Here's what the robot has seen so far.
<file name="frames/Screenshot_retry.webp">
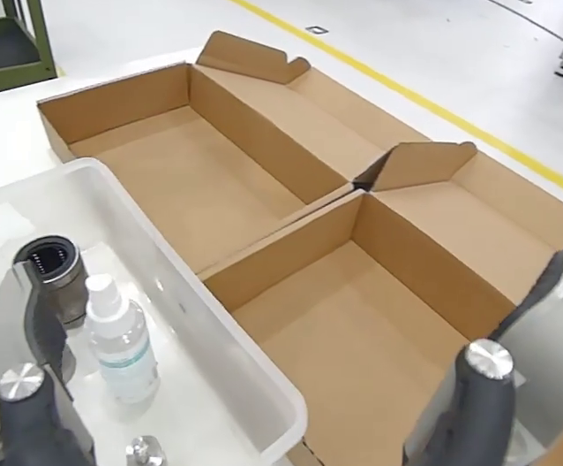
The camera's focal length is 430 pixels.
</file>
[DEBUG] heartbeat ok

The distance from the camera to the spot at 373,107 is 669 millimeters.
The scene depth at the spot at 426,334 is 399 millimeters.
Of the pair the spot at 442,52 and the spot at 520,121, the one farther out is the spot at 442,52.
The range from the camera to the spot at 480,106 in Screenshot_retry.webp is 1986 millimeters.
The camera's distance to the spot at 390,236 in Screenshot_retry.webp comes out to 429 millimeters.
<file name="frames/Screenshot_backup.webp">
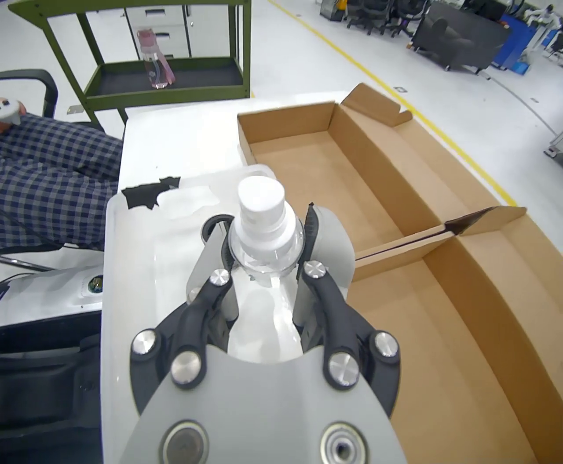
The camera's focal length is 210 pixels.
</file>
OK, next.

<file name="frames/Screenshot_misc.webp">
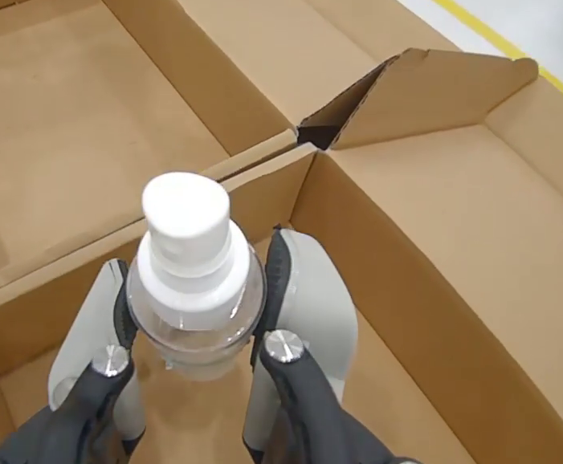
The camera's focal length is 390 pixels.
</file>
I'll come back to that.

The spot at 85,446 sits 63 millimeters from the camera.
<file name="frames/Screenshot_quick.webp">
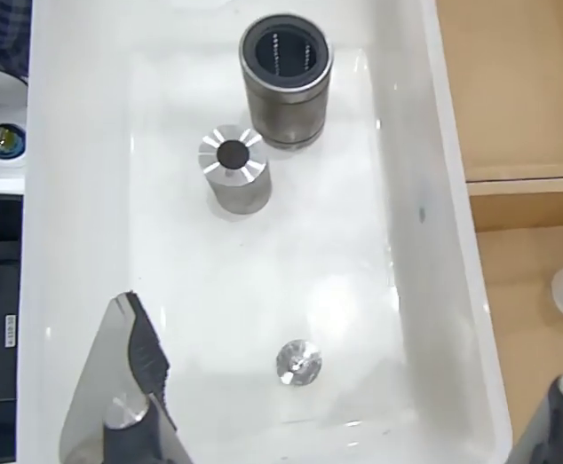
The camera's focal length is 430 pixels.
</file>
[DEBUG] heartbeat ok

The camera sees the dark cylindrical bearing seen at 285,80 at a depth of 237 millimeters.
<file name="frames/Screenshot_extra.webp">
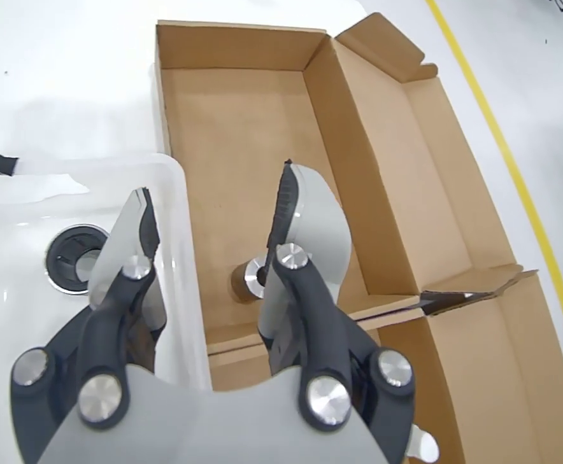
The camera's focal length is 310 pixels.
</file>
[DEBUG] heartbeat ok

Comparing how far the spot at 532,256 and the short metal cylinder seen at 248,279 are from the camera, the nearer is the short metal cylinder seen at 248,279.
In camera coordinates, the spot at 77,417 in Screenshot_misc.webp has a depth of 67 millimeters.
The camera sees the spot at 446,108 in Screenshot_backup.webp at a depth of 1821 millimeters.
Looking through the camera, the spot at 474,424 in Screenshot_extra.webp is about 318 millimeters away.
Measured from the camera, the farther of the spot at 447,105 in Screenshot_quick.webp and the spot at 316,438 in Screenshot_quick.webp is the spot at 316,438 in Screenshot_quick.webp.
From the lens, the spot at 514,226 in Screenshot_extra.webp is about 1436 millimeters away.
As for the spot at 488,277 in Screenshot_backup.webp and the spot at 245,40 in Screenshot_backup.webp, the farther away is the spot at 245,40 in Screenshot_backup.webp.
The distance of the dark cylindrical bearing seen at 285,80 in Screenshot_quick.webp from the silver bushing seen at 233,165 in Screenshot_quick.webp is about 54 millimeters.
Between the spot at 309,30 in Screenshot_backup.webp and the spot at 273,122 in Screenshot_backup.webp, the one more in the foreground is the spot at 273,122 in Screenshot_backup.webp.
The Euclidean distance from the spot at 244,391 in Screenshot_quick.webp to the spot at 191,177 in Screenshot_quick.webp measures 143 millimeters.
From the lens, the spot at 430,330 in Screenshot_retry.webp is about 403 millimeters away.
